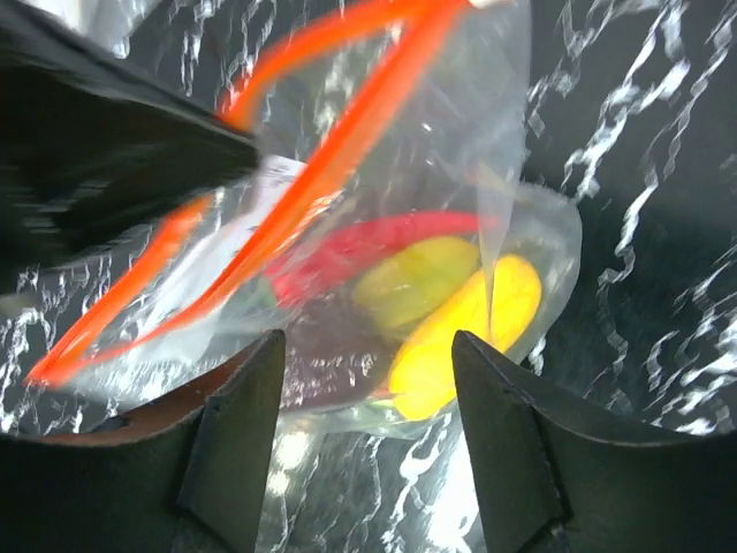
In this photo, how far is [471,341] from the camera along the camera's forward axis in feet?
0.427

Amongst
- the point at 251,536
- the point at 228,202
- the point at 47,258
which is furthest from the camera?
the point at 228,202

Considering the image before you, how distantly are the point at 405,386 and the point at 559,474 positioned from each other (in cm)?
20.7

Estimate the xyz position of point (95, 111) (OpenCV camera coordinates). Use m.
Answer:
(-0.081, -0.049, 0.129)

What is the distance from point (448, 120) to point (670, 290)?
207 mm

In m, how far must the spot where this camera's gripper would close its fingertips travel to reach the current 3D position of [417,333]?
0.134

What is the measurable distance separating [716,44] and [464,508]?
1.260 ft

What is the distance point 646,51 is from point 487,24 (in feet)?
0.389

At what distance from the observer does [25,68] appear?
0.367ft

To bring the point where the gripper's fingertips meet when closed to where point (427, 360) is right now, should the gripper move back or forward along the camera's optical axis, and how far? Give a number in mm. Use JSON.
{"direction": "forward", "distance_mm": 119}

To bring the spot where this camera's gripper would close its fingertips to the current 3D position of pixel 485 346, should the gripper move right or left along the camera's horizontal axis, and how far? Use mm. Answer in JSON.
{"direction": "right", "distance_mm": 33}

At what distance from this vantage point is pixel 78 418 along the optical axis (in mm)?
441

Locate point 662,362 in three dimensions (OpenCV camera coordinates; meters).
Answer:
(0.203, 0.057, 0.312)

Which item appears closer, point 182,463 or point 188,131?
point 182,463

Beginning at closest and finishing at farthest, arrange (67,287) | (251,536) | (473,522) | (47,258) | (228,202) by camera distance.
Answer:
(251,536), (47,258), (473,522), (228,202), (67,287)

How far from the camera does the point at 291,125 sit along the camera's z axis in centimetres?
40.2

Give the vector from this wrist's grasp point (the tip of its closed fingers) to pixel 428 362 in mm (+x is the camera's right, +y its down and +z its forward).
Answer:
(35, 28, 118)

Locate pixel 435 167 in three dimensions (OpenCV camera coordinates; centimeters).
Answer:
(5.0, -9.1, 36.3)

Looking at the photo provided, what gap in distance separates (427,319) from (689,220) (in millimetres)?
203

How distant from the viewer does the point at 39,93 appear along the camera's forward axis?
0.118 m

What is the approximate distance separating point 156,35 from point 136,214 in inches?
15.41

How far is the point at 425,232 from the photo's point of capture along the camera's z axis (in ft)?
1.035

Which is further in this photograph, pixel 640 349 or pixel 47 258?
pixel 640 349

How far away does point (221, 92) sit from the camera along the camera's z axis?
424mm

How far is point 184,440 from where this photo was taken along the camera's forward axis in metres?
0.071

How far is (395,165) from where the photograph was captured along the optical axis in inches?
14.64

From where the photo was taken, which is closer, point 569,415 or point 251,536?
point 569,415
